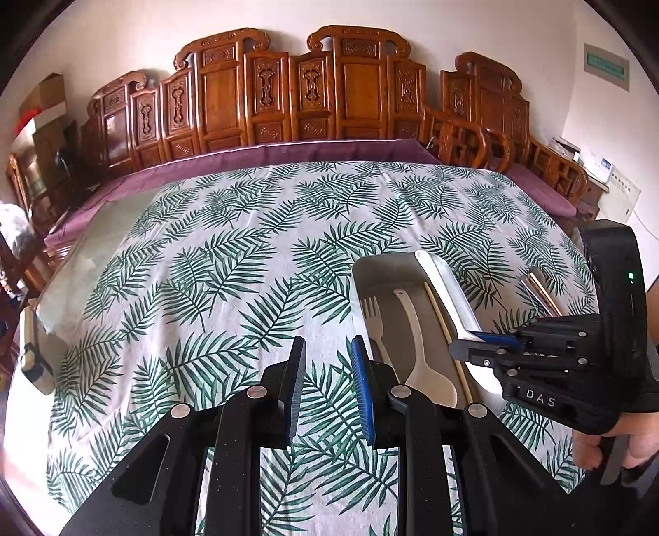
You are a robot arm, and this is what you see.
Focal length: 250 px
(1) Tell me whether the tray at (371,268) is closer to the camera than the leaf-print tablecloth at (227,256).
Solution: yes
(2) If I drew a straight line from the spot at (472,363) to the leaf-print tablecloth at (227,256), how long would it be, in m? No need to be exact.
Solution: about 0.35 m
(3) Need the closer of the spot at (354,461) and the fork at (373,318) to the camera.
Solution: the spot at (354,461)
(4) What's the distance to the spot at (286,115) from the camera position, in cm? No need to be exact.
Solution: about 104 cm
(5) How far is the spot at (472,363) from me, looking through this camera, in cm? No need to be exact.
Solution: about 16 cm
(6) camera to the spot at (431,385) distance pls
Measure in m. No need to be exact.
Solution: about 0.24 m
